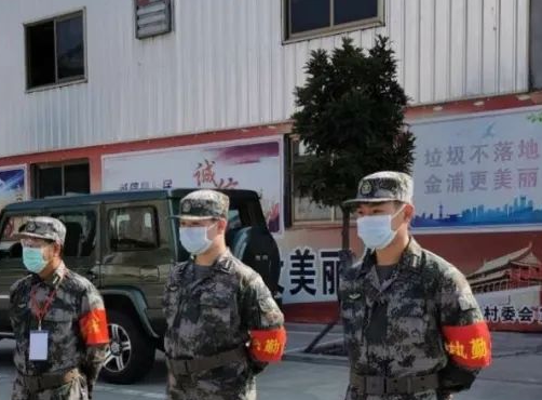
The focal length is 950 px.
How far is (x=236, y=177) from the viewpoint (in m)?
16.0

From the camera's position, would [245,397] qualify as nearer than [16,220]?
Yes

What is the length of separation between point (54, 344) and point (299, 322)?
11.1m

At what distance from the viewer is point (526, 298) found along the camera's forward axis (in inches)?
515

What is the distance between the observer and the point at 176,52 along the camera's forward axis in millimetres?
16785

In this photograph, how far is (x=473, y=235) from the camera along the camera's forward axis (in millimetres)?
13516

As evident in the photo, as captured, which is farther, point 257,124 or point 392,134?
point 257,124

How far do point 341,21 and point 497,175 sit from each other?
3465 mm

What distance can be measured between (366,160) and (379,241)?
318 inches

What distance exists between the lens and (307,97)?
39.0ft

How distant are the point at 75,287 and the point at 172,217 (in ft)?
16.5

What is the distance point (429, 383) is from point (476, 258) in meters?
10.3

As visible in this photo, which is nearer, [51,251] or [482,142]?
[51,251]

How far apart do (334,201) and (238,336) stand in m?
7.61

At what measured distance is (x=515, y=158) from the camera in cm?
1318

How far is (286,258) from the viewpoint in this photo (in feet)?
51.2

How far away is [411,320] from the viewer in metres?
3.46

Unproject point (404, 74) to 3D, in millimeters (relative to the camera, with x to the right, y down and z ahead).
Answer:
(1879, -1784, 14162)

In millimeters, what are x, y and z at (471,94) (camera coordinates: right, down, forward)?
(2691, -1412, 13549)

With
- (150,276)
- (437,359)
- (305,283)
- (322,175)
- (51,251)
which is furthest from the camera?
(305,283)

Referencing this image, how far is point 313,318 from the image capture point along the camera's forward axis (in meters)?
15.3

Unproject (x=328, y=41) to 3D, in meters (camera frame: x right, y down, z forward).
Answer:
(0.85, -2.39, 14.94)

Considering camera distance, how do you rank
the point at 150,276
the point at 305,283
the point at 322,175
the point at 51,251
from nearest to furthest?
the point at 51,251 < the point at 150,276 < the point at 322,175 < the point at 305,283
